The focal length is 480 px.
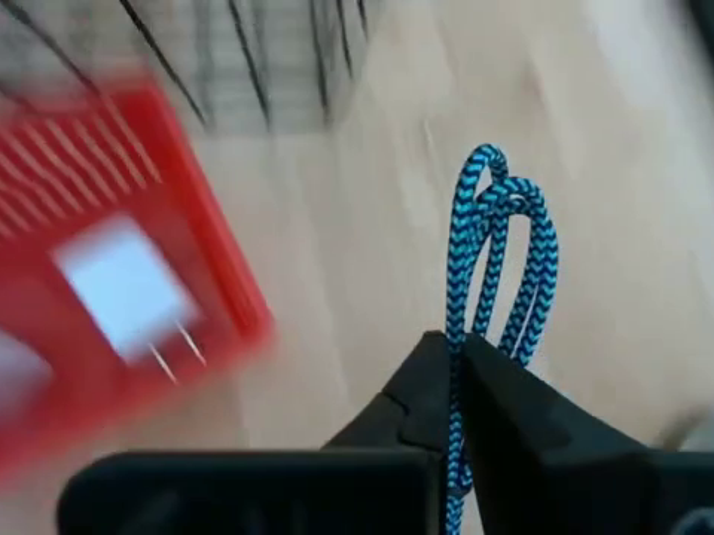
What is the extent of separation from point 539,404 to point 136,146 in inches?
7.79

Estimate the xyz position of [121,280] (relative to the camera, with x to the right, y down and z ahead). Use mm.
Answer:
(-93, 5, 201)

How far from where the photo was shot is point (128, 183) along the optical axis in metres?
0.212

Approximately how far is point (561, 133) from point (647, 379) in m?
0.129

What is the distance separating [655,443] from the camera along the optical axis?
0.206m

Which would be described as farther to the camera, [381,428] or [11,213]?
[11,213]

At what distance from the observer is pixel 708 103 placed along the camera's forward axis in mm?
249

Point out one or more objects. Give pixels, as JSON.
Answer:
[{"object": "blue braided cord", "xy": [499, 254]}]

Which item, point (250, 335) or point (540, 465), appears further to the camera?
point (250, 335)

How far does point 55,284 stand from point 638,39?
314 millimetres

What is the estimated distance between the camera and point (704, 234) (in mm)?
231

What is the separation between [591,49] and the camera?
252 millimetres

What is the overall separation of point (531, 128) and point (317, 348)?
152mm

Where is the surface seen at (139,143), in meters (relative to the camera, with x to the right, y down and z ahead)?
(-0.090, -0.052, 0.210)

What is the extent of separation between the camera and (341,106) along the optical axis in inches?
9.22

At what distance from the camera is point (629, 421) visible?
0.208m

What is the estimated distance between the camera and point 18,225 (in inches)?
8.15
